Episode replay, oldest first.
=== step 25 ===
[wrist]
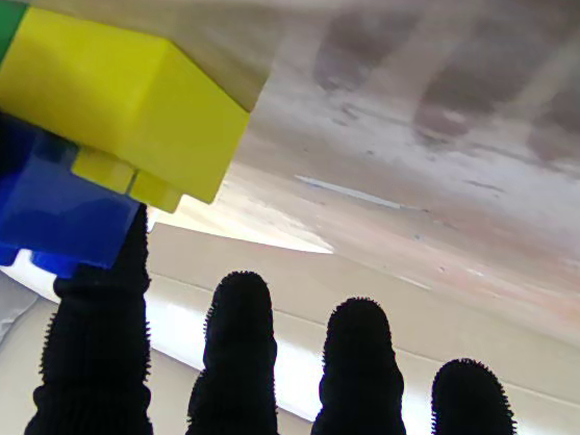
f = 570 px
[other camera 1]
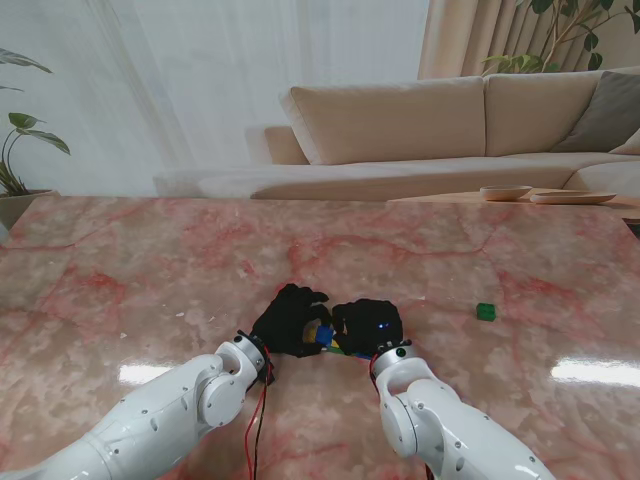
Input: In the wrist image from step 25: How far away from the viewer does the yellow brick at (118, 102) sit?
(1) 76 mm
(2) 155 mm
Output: 1
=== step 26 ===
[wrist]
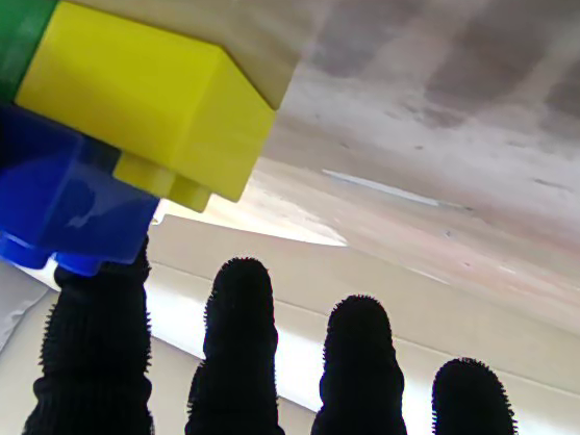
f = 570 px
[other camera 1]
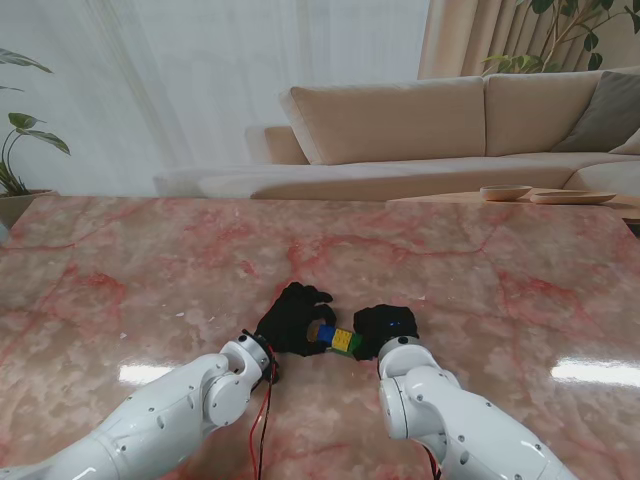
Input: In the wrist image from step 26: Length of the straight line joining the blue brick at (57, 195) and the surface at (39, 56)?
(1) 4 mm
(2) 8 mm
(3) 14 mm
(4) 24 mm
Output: 4
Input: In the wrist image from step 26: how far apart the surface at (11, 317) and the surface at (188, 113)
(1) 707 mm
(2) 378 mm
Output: 1
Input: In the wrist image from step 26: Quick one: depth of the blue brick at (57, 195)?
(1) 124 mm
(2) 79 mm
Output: 2
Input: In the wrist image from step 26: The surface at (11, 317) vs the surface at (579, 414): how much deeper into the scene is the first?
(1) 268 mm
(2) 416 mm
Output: 1
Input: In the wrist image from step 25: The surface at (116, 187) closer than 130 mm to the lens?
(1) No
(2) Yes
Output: 2
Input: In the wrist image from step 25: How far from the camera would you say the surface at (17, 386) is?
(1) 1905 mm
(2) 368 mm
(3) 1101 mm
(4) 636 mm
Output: 4
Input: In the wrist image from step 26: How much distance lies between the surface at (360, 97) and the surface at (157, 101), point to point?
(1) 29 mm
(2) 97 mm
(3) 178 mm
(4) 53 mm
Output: 1
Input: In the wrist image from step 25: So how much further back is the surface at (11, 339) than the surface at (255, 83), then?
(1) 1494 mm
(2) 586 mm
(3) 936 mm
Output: 2
